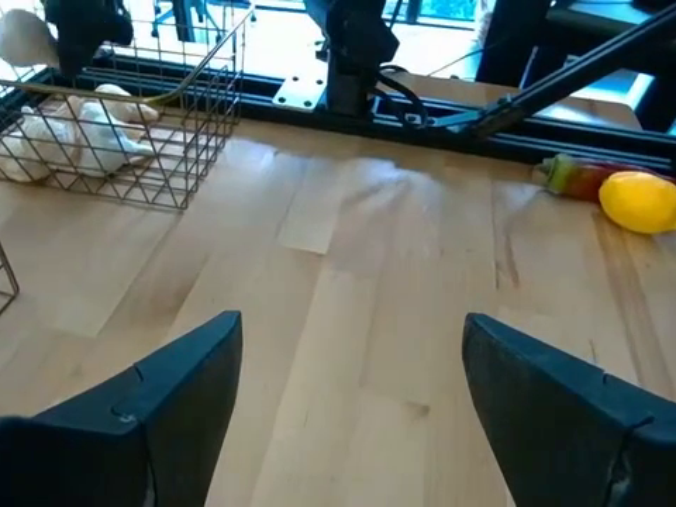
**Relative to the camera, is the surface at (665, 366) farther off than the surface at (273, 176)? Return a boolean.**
false

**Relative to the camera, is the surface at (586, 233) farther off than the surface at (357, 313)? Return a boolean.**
true

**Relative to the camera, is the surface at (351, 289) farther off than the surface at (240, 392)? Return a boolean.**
true

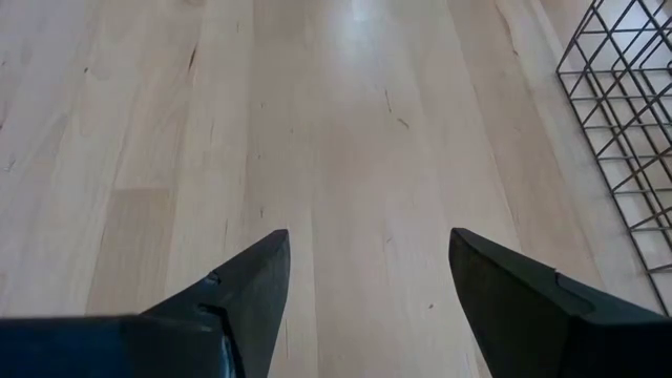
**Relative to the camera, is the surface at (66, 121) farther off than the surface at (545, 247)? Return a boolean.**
true

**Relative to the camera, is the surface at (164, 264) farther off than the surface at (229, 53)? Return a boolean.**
false

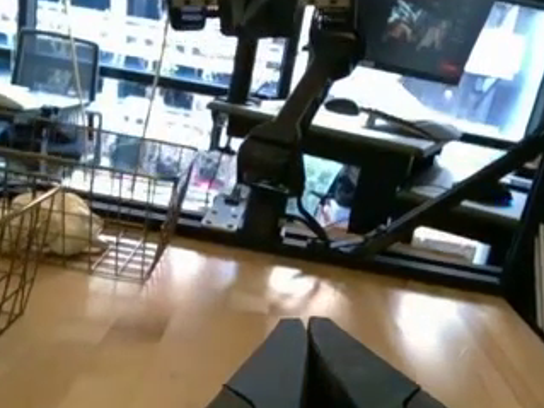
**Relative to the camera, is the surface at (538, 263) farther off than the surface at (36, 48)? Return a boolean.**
false

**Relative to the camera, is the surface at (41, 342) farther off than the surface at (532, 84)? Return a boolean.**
false

